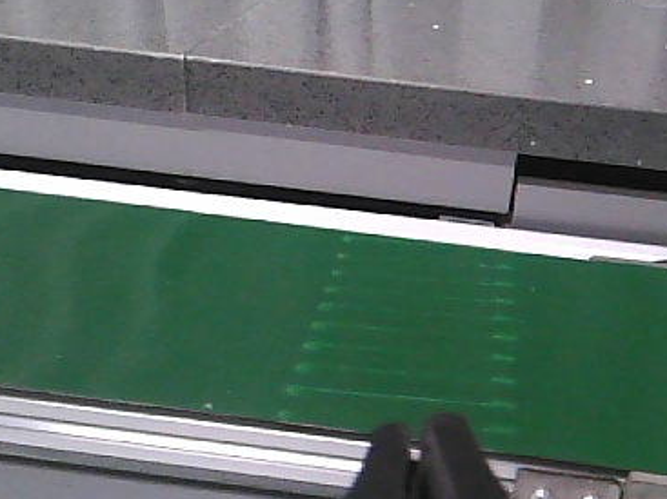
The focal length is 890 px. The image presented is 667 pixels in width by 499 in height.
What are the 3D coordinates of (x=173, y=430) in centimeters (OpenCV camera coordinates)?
(-5.3, 6.0, 30.3)

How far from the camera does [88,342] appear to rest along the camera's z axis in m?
0.335

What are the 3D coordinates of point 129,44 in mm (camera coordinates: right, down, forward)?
(-132, -134, 600)

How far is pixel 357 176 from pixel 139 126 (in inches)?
5.92

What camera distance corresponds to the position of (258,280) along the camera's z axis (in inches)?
14.98

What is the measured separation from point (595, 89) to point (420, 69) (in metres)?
0.115

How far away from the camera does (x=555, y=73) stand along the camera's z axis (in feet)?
1.956

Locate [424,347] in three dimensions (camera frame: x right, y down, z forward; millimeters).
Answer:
(35, 37, 340)

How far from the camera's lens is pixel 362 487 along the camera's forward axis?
0.308 ft

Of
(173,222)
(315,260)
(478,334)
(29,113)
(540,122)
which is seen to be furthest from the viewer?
(29,113)

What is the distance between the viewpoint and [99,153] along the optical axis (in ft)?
2.080

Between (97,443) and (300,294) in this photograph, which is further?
(300,294)

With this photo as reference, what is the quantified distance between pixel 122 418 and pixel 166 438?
0.016 metres

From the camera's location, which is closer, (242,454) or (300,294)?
(242,454)

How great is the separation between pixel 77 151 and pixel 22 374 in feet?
1.131

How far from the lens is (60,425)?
0.310 metres

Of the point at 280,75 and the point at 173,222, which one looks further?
the point at 280,75

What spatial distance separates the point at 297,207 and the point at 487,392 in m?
0.316

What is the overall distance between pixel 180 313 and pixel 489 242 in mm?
277

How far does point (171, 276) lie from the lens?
38.1 centimetres

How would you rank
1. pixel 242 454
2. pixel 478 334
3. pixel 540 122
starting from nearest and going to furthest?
1. pixel 242 454
2. pixel 478 334
3. pixel 540 122

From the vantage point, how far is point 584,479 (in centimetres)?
28.1

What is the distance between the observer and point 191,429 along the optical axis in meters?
0.302
